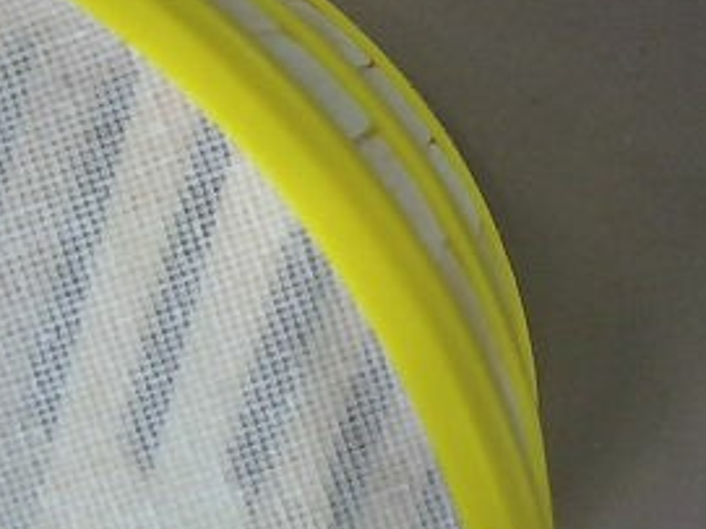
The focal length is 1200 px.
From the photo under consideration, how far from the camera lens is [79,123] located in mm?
153

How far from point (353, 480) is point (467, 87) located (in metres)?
0.100

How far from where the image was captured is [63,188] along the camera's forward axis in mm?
156

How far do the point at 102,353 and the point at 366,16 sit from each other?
0.101 metres

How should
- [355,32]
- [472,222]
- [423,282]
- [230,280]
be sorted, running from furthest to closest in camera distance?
[355,32] > [472,222] > [230,280] > [423,282]

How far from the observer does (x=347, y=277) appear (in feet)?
0.377

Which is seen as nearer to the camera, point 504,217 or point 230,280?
point 230,280

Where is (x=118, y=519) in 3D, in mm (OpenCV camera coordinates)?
(-31, 34, 164)

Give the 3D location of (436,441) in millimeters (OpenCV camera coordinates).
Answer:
(8, 17, 118)

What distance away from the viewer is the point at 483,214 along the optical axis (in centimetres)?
22.6

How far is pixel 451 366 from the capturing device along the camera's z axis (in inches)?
4.56

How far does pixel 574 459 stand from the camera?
24.5cm

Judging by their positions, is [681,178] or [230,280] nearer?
[230,280]

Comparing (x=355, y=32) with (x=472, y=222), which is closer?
(x=472, y=222)

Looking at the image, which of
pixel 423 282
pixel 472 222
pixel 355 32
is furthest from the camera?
pixel 355 32

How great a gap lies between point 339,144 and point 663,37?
0.427 feet

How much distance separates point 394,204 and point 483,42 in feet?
0.393

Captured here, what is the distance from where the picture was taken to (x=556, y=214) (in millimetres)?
236

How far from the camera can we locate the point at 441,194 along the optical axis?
16.5 cm

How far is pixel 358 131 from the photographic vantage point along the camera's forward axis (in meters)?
0.128

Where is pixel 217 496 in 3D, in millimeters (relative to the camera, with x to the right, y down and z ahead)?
(-18, 30, 161)

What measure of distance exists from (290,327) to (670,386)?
112 millimetres

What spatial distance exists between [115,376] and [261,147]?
2.27 inches
